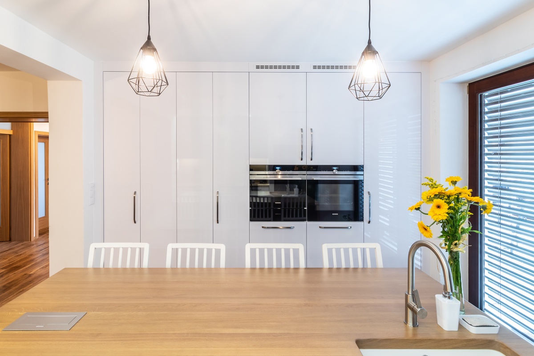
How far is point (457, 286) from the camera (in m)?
1.239
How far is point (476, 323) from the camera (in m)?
1.162
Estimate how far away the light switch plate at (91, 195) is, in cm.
292.6
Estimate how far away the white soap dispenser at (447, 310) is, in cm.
117.4
